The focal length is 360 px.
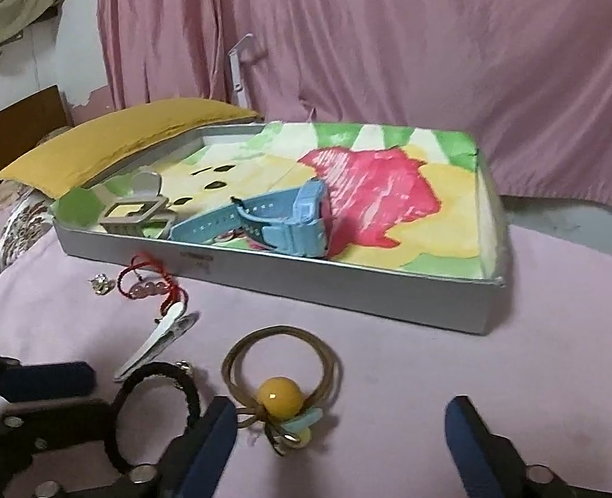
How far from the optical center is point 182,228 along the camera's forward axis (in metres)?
0.236

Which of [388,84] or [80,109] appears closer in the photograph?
[388,84]

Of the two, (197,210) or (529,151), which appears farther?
(529,151)

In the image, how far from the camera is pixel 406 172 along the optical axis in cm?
33.1

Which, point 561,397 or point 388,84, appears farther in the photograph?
point 388,84

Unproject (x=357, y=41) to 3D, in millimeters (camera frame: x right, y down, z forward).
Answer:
(163, -760, 1129)

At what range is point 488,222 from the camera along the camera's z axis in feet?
0.757

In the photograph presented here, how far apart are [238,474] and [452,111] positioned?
1259 millimetres

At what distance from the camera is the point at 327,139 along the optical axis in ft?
1.264

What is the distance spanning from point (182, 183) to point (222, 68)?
4.133 ft

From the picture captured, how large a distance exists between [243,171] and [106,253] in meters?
0.172

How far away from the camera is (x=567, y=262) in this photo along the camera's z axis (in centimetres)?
21.8

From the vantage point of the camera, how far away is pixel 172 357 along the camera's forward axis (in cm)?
17.2

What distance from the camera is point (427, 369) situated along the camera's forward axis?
15.5cm

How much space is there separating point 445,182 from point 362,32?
106.5 cm

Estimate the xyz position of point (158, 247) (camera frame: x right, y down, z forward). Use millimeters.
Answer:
(-91, -4, 208)

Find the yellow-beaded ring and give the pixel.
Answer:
[281, 386]

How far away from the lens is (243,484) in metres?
0.116
